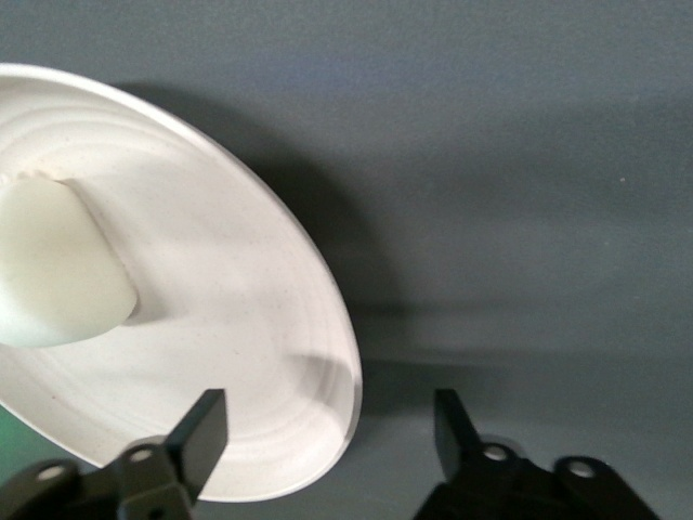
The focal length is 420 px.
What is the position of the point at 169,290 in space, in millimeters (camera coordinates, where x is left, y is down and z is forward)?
(75, 12, 175)

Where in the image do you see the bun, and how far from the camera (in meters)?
(54, 265), 0.147 meters

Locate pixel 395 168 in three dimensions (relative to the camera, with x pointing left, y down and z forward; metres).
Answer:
(-0.015, -0.029, 0.133)

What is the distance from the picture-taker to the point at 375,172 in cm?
13.5

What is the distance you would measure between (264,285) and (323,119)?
0.217 ft

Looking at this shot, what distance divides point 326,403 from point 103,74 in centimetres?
14.4

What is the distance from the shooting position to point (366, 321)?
165mm

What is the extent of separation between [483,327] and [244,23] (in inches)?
5.04

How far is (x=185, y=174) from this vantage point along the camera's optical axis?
0.14 metres

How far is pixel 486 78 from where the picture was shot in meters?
0.12

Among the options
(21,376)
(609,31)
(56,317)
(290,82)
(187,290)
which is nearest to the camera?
(609,31)

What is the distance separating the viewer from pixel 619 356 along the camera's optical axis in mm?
149

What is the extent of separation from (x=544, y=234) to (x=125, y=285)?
0.16m

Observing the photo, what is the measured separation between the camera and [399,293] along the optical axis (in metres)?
0.15

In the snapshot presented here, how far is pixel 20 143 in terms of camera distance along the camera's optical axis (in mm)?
152

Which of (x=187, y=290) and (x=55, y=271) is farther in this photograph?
(x=187, y=290)

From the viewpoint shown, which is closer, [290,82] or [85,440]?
[290,82]

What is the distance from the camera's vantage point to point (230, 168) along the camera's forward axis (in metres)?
0.12
